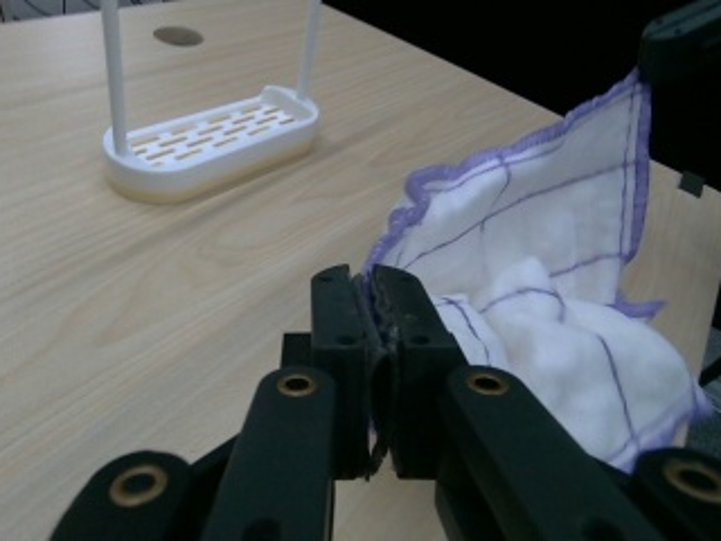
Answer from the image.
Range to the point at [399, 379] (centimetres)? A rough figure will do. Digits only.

8

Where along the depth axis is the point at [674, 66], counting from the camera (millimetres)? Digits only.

228

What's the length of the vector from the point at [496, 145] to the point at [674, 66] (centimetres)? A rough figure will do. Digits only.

24

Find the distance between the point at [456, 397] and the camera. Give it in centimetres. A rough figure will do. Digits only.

7

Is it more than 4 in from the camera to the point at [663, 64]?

yes

